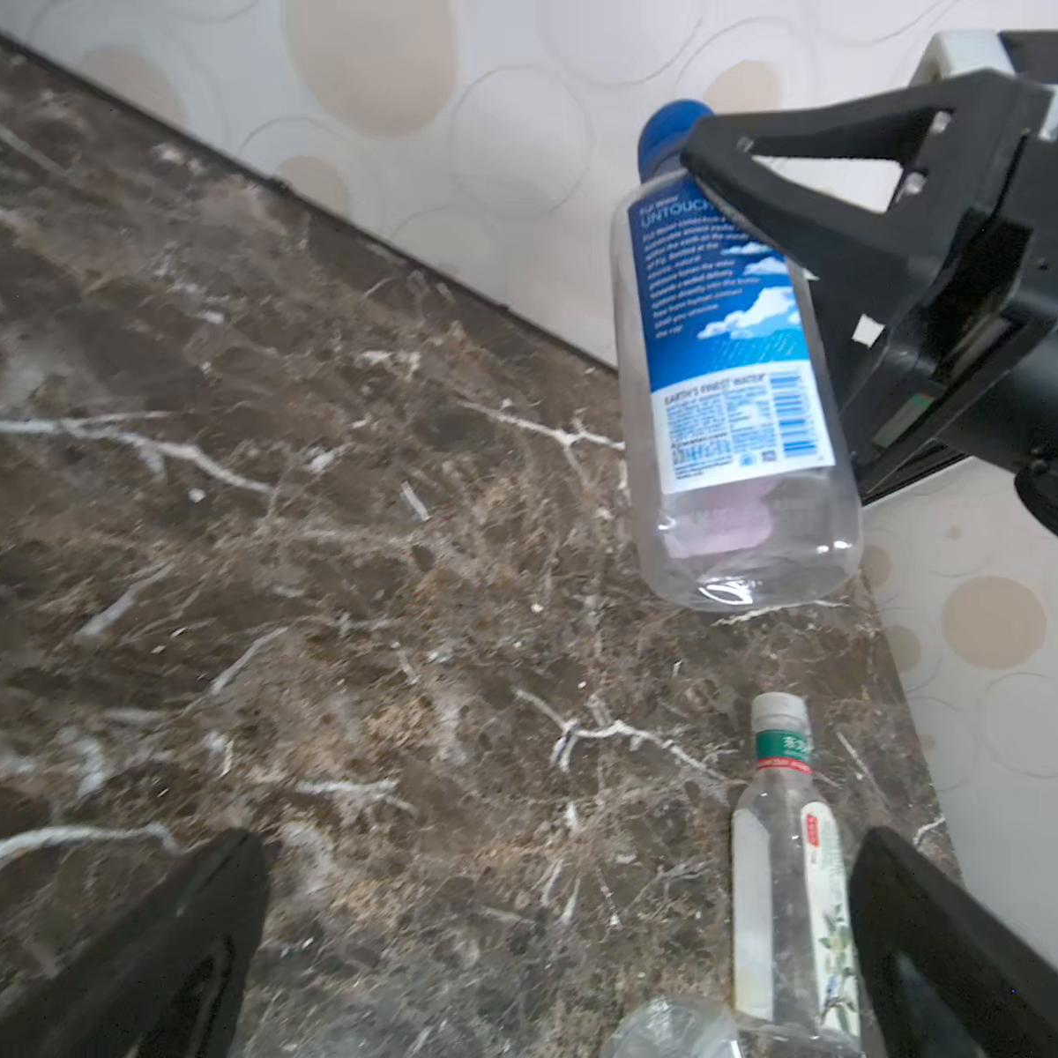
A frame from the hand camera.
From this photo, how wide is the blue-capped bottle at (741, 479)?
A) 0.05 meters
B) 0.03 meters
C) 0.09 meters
A
